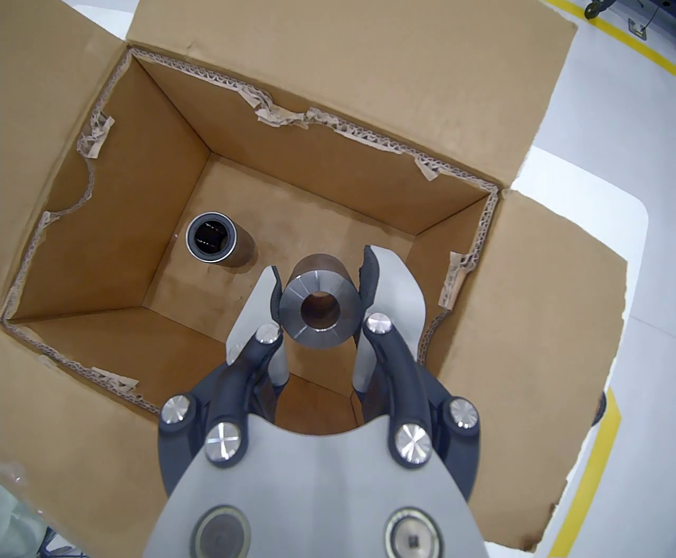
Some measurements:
**Question:** how much further is the spot at pixel (x=505, y=252) than the hollow metal cylinder seen at (x=318, y=312) from the cam
Answer in inches.
**Answer:** 2.0 in

**Question:** how much further is the spot at pixel (x=247, y=278) than the spot at pixel (x=57, y=340) from the cam
Answer in inches.
**Answer:** 5.5 in

**Question:** how much further is the spot at pixel (x=121, y=260) than the spot at pixel (x=580, y=288) from the cam
Answer in inches.
**Answer:** 3.5 in

**Question:** Please tell me the depth of the spot at pixel (x=475, y=148) as seen from the camera. Answer in inches.
**Answer:** 6.3 in

